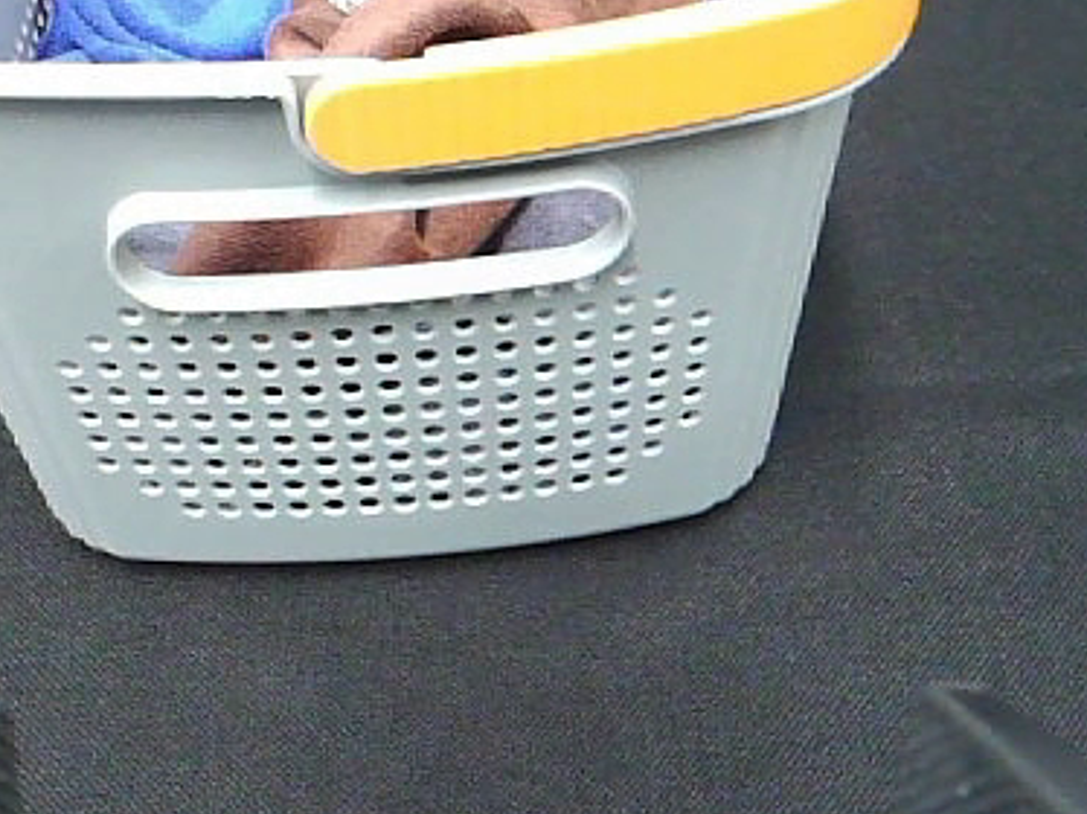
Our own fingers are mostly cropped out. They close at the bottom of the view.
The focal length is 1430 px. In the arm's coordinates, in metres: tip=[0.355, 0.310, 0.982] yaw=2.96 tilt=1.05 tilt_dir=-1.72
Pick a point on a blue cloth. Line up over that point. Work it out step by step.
Blue cloth: pixel (152, 1)
Spot straight below the gripper: below the image
Error right in the image ~ -0.110 m
Error up in the image ~ 0.384 m
Image right, in the arm's axes = (cos(yaw), sin(yaw)) = (cos(2.96), sin(2.96)) = (-0.984, 0.181)
Image up, in the arm's axes = (-sin(yaw), cos(yaw)) = (-0.181, -0.984)
Move = error right * image right + error up * image up = -0.110 * (-0.984, 0.181) + 0.384 * (-0.181, -0.984) = (0.039, -0.398) m
New position = tip + move = (0.355, 0.310) + (0.039, -0.398) = (0.394, -0.088) m
Distance to move = sqrt(0.039**2 + (-0.398)**2) = 0.400 m
Lined up before the move (within 0.02 m)? 0.400 >= 0.02, so no
